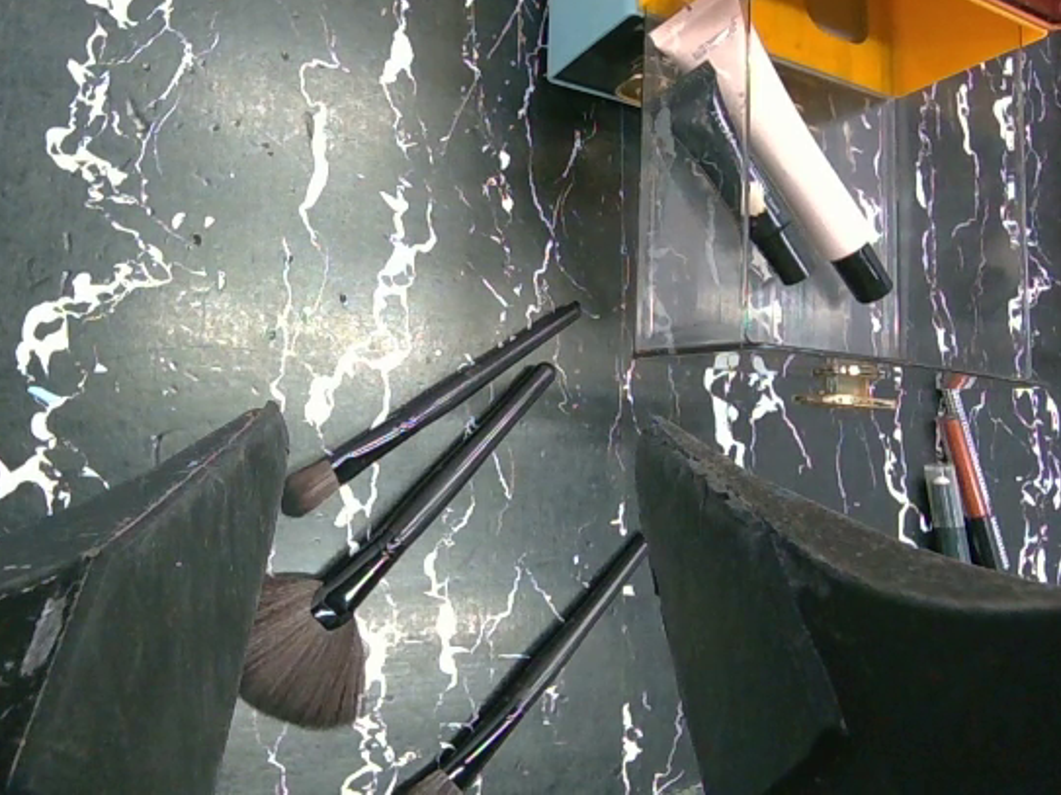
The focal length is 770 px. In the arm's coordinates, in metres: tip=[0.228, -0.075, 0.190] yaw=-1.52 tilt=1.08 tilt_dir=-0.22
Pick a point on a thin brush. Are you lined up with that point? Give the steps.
Thin brush: pixel (311, 483)
Spot straight below the gripper: (265, 436)
Error right in the picture ≈ 0.017 m
Error up in the picture ≈ -0.019 m
Picture right, in the arm's axes = (cos(yaw), sin(yaw)) = (cos(-1.52), sin(-1.52)) = (0.051, -0.999)
Picture up, in the arm's axes = (-sin(yaw), cos(yaw)) = (0.999, 0.051)
Move = error right × picture right + error up × picture up = 0.017 × (0.051, -0.999) + (-0.019) × (0.999, 0.051) = (-0.018, -0.018) m
Goal = tip + move = (0.228, -0.075) + (-0.018, -0.018) = (0.210, -0.093) m
Length of the move = √((-0.018)² + (-0.018)²) = 0.025 m
Lined up (within 0.02 m)? 0.025 ≥ 0.02, so no
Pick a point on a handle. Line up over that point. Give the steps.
Handle: pixel (342, 590)
Spot straight below the gripper: (265, 436)
Error right in the picture ≈ 0.031 m
Error up in the picture ≈ -0.061 m
Picture right, in the arm's axes = (cos(yaw), sin(yaw)) = (cos(-1.52), sin(-1.52)) = (0.051, -0.999)
Picture up, in the arm's axes = (-sin(yaw), cos(yaw)) = (0.999, 0.051)
Move = error right × picture right + error up × picture up = 0.031 × (0.051, -0.999) + (-0.061) × (0.999, 0.051) = (-0.059, -0.034) m
Goal = tip + move = (0.228, -0.075) + (-0.059, -0.034) = (0.169, -0.109) m
Length of the move = √((-0.059)² + (-0.034)²) = 0.068 m
Lined up to begin with (within 0.02 m)? 0.068 ≥ 0.02, so no
